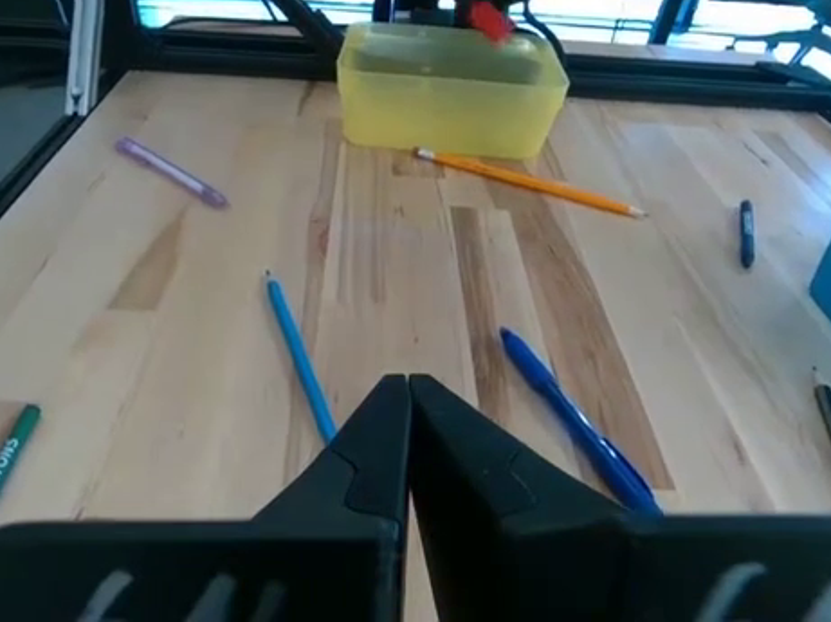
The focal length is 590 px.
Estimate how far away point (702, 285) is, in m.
0.380
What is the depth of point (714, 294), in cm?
37.5
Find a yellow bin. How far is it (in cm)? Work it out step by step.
Location: (451, 92)
Edge pixels: (337, 80), (564, 100)
Size in the image = √((564 − 337)² + (100 − 80)²) = 228 px
True size ≈ 17.9 cm
Depth = focal length × true size / size in the image = 590 × 17.9 / 228 = 46.3 cm
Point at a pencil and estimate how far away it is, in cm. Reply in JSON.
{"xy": [500, 173], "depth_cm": 46.5}
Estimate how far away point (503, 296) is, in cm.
36.3
